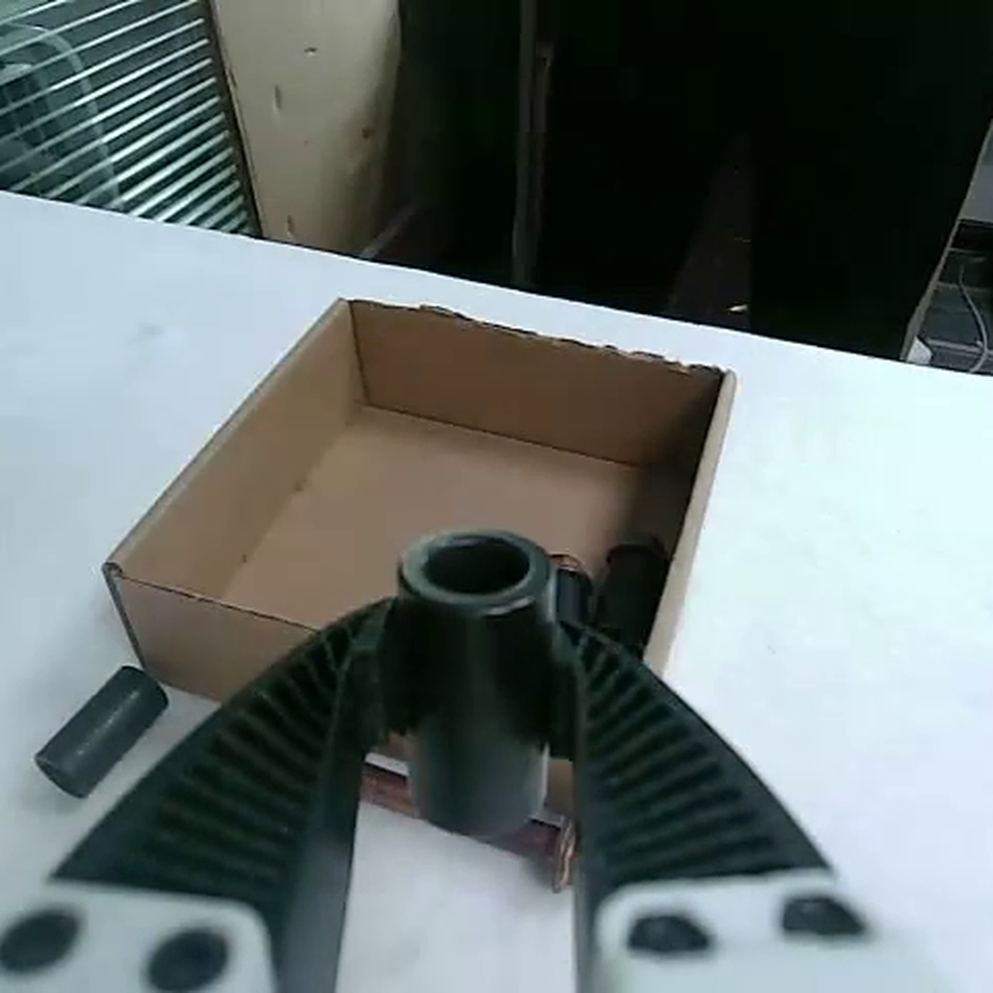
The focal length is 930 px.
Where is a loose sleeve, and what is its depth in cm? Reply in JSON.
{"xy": [100, 729], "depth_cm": 25.9}
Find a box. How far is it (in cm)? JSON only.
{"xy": [228, 623], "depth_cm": 25.8}
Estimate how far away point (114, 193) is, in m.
0.961
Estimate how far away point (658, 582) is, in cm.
30.4
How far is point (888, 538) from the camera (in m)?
0.344
